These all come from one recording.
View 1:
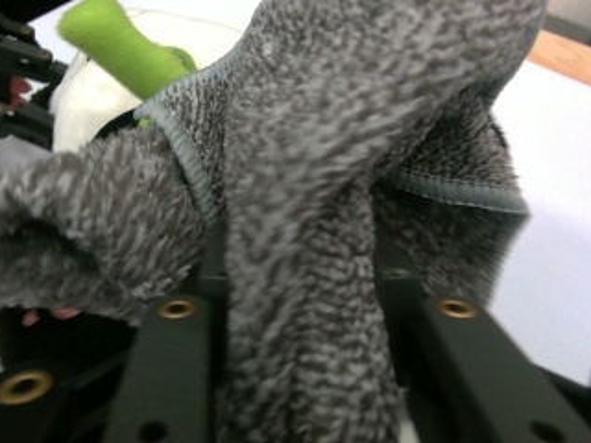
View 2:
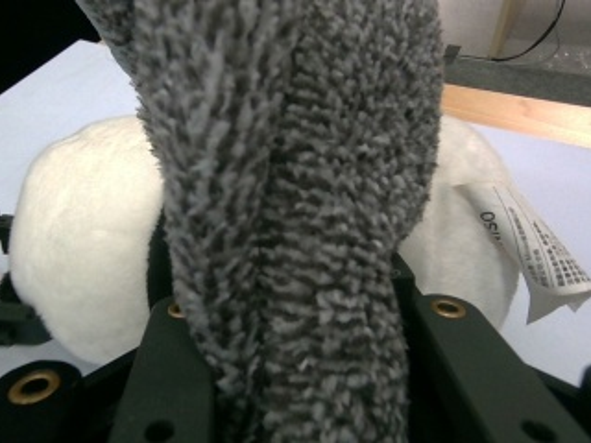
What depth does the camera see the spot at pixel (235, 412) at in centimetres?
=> 6.2 cm
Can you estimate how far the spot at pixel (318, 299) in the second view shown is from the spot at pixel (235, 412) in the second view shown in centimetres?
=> 2.2 cm
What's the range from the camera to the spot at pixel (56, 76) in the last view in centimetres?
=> 44.7 cm
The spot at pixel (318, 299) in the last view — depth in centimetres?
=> 6.2 cm
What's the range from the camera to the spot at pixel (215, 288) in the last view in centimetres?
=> 6.0 cm
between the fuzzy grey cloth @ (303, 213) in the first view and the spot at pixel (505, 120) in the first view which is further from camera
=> The spot at pixel (505, 120) in the first view
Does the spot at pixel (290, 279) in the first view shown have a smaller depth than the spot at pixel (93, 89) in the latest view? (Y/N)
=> Y
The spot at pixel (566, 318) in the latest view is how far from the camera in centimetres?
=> 21.8 cm
